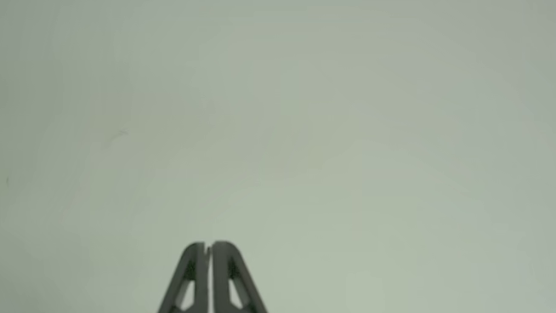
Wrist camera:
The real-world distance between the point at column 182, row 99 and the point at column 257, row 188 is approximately 6.8 inches.
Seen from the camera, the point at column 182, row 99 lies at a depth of 22.4 inches.
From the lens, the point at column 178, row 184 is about 24.1 inches away.
